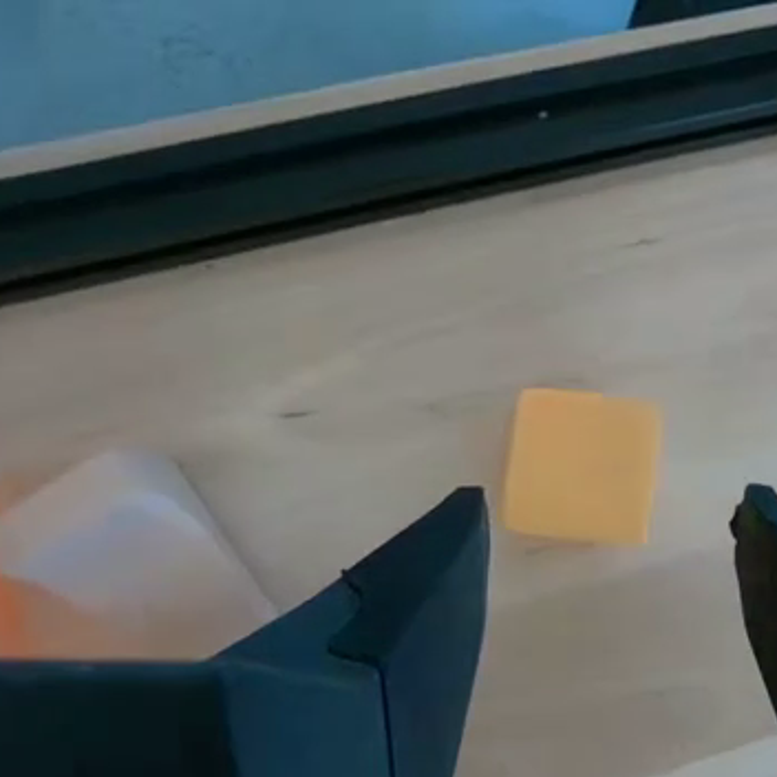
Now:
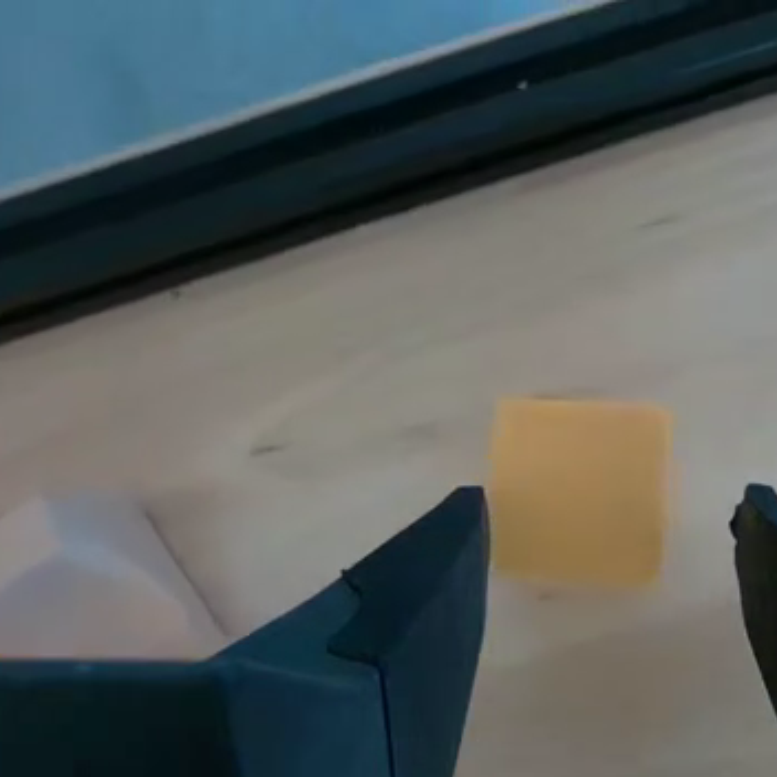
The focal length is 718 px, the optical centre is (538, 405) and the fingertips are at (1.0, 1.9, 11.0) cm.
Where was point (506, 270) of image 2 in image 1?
[511, 272]
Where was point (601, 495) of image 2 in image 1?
[608, 473]
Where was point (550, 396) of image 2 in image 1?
[553, 385]
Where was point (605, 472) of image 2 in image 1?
[610, 455]
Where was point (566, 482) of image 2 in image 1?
[578, 462]
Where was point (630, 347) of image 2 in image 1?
[612, 347]
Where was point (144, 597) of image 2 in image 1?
[195, 542]
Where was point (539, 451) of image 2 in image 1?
[555, 436]
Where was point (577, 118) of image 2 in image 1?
[585, 148]
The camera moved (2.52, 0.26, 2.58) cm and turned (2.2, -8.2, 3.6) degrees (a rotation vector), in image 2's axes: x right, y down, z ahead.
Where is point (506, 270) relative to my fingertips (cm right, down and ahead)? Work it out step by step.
Same point in image 1: (511, 272)
Lens distortion: small
With the camera's turn undone = (511, 272) rotated by (-2.2, 8.2, -3.6) degrees = (606, 299)
Shift in x = 606 - 506 = 100 px
Pixels from centre = 606 - 538 = 68 px
Depth = (focal length * move right - pixels from centre * move ahead) / shift = (718 * 2.52 - 68 * 2.58) / 100 = (1809.36 - 175.44) / 100 = 1633.92 / 100 = 16.3 cm
Right of the camera = (x - centre x) * depth / focal length = (506 - 538) * 16.3 / 718 = -0.7 cm
Down from the camera = (y - centre y) * depth / focal length = (270 - 405) * 16.3 / 718 = -3.1 cm
Offset = (right, down, depth) - fingertips = (-0.7, -3.1, 16.3) - (1.0, 1.9, 11.0) = (-1.7, -5.0, 5.3) cm
Between the fingers? no
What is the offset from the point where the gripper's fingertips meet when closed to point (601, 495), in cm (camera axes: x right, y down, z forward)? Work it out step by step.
Same point in image 1: (608, 473)
Lens distortion: small
With the camera's turn undone = (608, 473) rotated by (-2.2, 8.2, -3.6) degrees = (720, 495)
Shift in x = 720 - 601 = 119 px
Pixels from centre = 720 - 538 = 182 px
Depth = (focal length * move right - pixels from centre * move ahead) / shift = (718 * 2.52 - 182 * 2.58) / 119 = (1809.36 - 469.56) / 119 = 1339.8 / 119 = 11.3 cm
Right of the camera = (x - centre x) * depth / focal length = (601 - 538) * 11.3 / 718 = 1.0 cm
Down from the camera = (y - centre y) * depth / focal length = (495 - 405) * 11.3 / 718 = 1.4 cm
Offset = (right, down, depth) - fingertips = (1.0, 1.4, 11.3) - (1.0, 1.9, 11.0) = (0.0, -0.5, 0.3) cm
Between the fingers? yes
